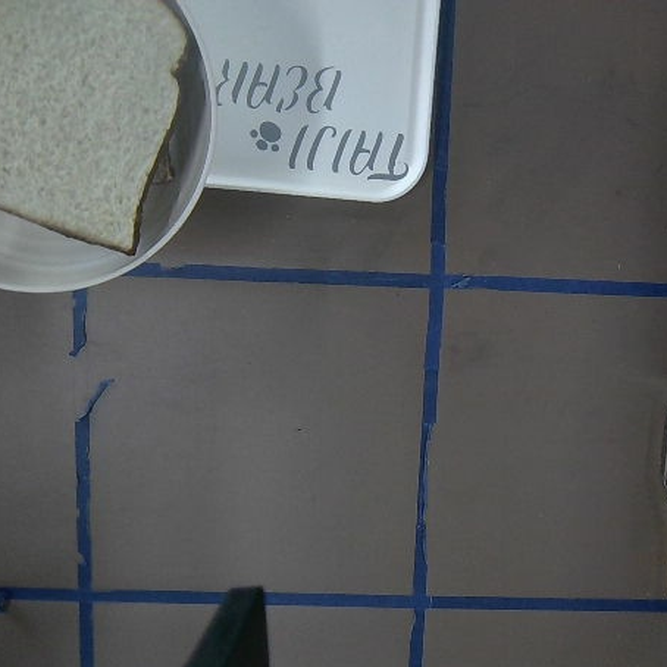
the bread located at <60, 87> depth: 34 centimeters
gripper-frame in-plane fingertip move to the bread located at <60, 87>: left 19 centimeters, up 17 centimeters
